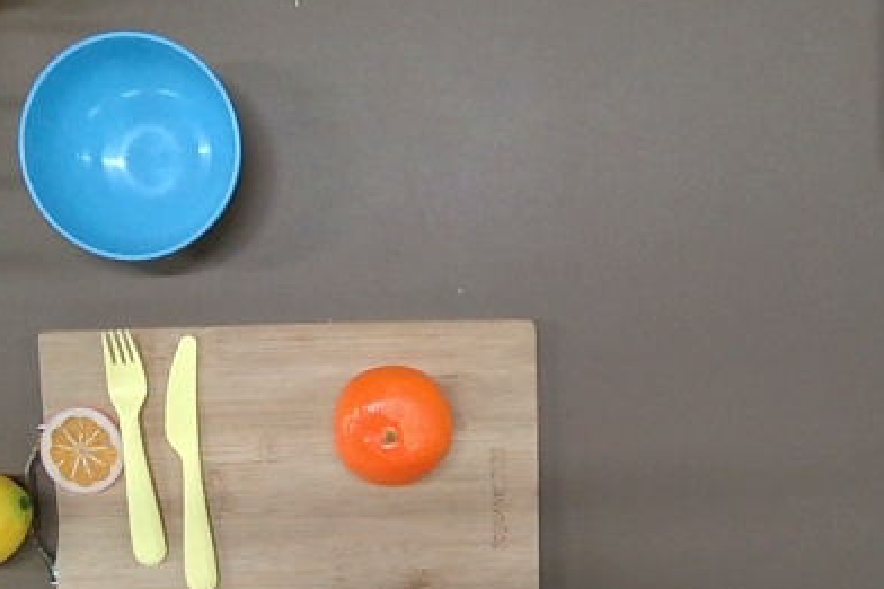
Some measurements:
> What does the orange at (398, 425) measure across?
Approx. 0.073 metres
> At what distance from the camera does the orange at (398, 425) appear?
Approx. 0.527 metres
